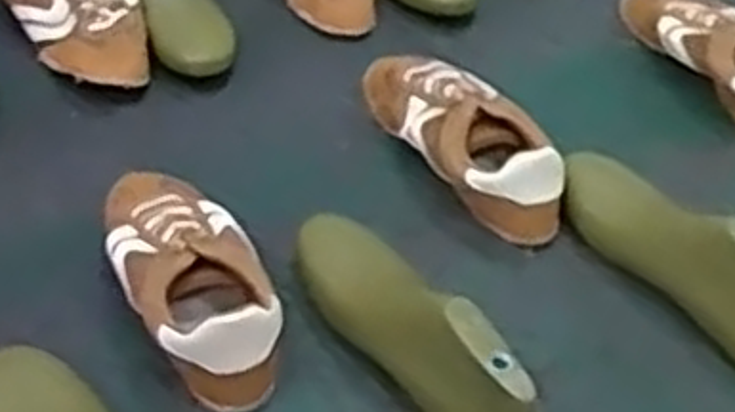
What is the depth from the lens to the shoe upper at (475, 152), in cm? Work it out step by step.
Edge pixels: (377, 59), (558, 233)
Real span across the view ~ 21.8 cm
Apparent span = sqrt((558 - 377)**2 + (233 - 59)**2) = 251 px
Focal length ~ 1270 px
Depth = focal length * real span / apparent span = 1270 * 21.8 / 251 = 110.3 cm
